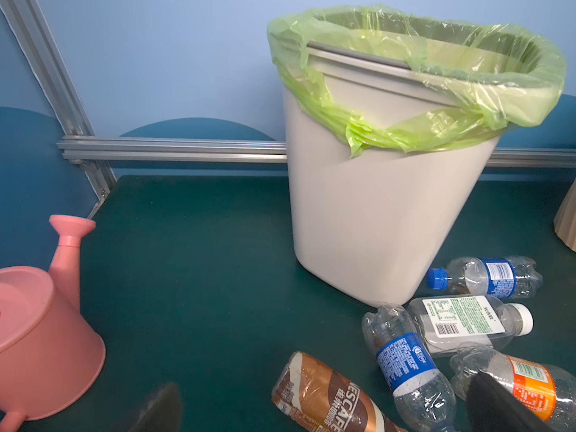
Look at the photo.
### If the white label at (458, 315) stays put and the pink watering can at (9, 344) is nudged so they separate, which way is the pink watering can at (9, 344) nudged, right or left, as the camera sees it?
left

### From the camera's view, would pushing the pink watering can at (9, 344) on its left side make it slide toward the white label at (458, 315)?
yes

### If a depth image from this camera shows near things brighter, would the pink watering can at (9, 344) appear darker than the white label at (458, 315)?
no

